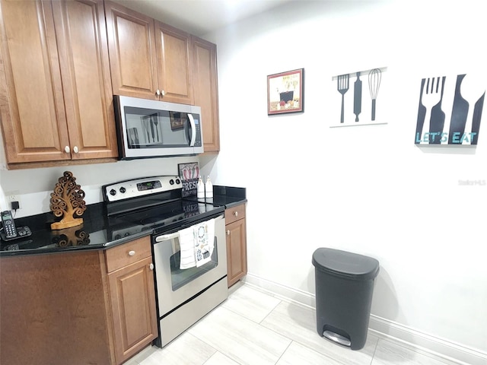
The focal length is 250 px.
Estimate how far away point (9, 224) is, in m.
1.455
